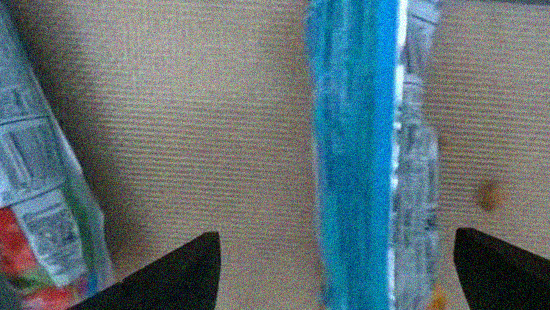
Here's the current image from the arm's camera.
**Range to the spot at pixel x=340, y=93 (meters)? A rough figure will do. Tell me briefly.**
It's 0.08 m away.

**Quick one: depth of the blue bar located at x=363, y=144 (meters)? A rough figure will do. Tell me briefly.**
0.08 m from the camera.

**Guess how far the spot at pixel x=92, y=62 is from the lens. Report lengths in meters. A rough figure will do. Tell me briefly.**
That's 0.11 m.

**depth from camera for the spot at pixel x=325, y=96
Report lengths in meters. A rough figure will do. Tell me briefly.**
The depth is 0.08 m.

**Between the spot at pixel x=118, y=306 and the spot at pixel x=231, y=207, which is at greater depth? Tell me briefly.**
The farther one is the spot at pixel x=231, y=207.

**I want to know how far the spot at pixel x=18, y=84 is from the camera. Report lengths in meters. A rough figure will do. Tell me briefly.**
Estimated at 0.11 m.

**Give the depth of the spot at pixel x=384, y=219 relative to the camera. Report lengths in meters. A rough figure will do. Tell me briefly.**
Roughly 0.08 m from the viewpoint.

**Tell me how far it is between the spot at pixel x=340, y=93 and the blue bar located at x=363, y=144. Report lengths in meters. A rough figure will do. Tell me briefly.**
About 0.01 m apart.

